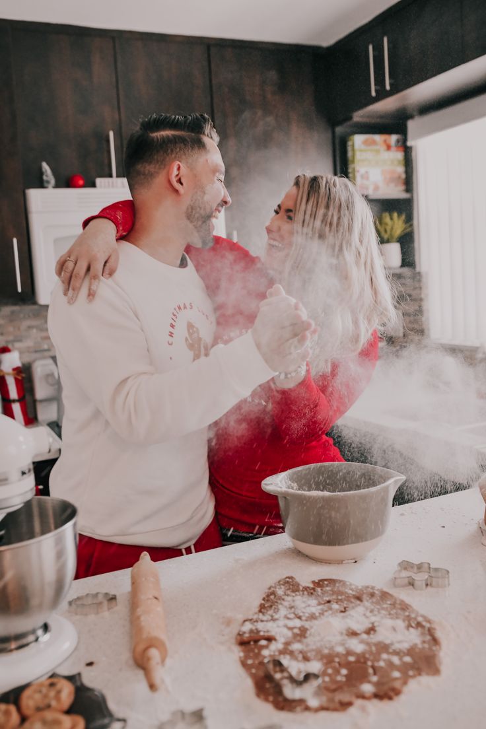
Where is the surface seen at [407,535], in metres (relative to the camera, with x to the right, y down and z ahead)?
(0.30, 0.31, 1.17)

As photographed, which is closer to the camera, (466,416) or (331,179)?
(331,179)

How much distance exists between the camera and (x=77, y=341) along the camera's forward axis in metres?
1.15

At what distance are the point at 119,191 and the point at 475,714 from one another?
2.59 m

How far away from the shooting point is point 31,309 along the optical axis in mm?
3137

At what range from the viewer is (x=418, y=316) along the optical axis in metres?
3.06

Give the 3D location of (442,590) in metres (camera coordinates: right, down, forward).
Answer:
(0.30, 0.34, 0.95)

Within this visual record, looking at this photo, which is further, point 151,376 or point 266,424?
point 266,424

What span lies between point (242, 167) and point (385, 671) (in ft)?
8.65

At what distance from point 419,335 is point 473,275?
388mm

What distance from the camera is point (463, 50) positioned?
2.41 m

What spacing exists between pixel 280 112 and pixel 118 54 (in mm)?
805

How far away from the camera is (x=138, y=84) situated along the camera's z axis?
2.95m

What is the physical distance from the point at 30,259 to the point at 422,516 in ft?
7.12

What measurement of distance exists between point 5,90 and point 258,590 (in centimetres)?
253

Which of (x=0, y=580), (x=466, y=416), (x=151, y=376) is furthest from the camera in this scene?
(x=466, y=416)

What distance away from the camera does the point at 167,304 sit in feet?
4.24

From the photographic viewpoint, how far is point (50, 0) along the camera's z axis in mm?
2570

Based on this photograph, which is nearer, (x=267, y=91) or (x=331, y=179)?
(x=331, y=179)

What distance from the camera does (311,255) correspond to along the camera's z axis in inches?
65.4

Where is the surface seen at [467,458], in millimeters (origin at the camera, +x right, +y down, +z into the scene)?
(734, 308, 2080)

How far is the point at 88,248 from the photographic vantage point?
1241 mm

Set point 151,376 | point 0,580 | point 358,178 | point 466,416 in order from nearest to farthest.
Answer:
point 0,580
point 151,376
point 466,416
point 358,178
